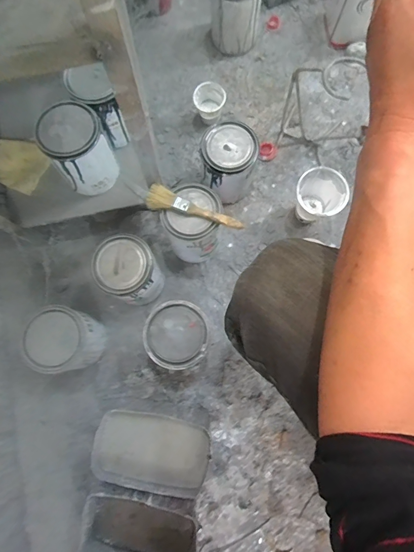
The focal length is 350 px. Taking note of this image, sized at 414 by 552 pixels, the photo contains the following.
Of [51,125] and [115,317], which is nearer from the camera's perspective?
[51,125]

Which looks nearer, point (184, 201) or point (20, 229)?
point (184, 201)

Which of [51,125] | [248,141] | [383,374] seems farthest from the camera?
[248,141]

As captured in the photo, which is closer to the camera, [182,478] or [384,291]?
[384,291]

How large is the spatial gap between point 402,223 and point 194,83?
705mm

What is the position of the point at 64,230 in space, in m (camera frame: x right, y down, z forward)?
(-0.294, -0.093, 0.712)

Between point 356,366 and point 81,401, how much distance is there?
1.917ft

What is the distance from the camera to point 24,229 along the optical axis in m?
0.662

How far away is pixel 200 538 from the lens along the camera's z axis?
2.030 feet

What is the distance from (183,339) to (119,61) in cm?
38.6

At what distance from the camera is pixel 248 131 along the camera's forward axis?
627 mm

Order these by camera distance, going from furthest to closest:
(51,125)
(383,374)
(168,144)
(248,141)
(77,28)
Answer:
(168,144), (248,141), (51,125), (77,28), (383,374)

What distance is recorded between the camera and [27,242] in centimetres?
68.4

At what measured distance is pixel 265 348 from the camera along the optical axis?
0.359 metres

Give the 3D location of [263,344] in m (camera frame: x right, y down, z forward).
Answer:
(0.059, 0.072, 0.360)

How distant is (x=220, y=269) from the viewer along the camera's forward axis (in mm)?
714

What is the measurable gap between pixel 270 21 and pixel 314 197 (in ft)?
1.569

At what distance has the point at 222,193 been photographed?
2.418ft

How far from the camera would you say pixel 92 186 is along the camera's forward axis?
64.5 centimetres

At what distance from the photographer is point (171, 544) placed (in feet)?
2.156

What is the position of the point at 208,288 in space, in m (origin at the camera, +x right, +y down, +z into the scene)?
(0.004, 0.026, 0.709)

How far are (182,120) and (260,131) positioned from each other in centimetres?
17.7

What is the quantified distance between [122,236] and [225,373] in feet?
1.073
